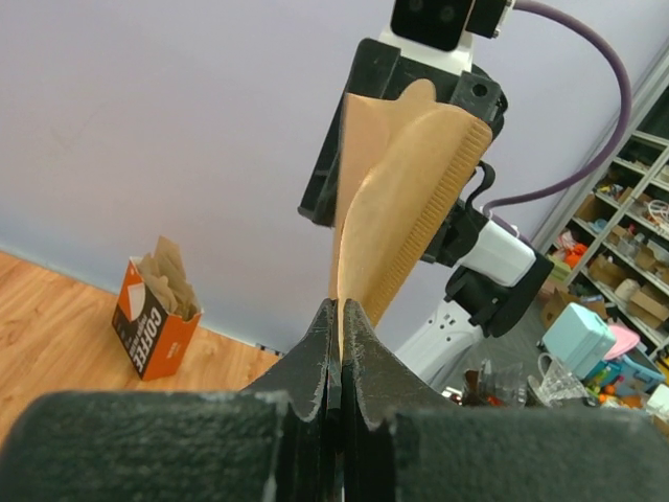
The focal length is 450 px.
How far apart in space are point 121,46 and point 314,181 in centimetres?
61.4

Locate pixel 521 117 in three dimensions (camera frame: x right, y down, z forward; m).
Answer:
(0.311, -0.222, 0.745)

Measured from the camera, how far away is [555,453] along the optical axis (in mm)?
31

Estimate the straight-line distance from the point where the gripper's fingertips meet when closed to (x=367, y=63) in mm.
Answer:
146

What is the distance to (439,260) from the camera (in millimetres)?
379

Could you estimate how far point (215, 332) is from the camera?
0.84 m

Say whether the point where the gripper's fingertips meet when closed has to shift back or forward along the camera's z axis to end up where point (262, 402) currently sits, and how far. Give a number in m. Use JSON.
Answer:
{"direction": "back", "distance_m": 0.115}

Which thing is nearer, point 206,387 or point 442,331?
point 442,331

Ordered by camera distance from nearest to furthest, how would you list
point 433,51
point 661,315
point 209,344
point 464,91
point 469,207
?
point 464,91
point 433,51
point 469,207
point 209,344
point 661,315

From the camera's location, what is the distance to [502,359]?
322.1 centimetres

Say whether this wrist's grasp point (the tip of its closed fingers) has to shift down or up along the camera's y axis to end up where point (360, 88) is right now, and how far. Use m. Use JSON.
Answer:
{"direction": "up", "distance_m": 0.102}

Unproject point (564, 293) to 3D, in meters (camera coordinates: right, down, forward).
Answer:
(2.236, 0.411, 4.312)

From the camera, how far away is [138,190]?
800mm

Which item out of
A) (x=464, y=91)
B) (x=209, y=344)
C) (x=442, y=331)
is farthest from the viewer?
(x=209, y=344)

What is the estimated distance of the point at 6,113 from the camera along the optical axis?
745 millimetres

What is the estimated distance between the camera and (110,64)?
71.5cm

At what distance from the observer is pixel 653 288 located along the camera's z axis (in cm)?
425.0

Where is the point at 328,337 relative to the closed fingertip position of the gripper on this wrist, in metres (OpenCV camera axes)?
(-0.003, 0.002, -0.042)

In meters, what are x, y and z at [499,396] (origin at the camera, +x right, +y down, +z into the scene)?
(0.326, 0.289, 0.881)

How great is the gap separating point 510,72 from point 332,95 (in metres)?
0.29

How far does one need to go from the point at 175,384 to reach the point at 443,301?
42.2 cm

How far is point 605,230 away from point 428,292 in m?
4.61

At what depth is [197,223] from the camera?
825mm

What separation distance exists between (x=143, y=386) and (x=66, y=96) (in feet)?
1.57

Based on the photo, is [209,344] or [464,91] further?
[209,344]

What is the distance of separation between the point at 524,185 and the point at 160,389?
68.7cm

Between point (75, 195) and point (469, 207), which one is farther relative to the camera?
point (75, 195)
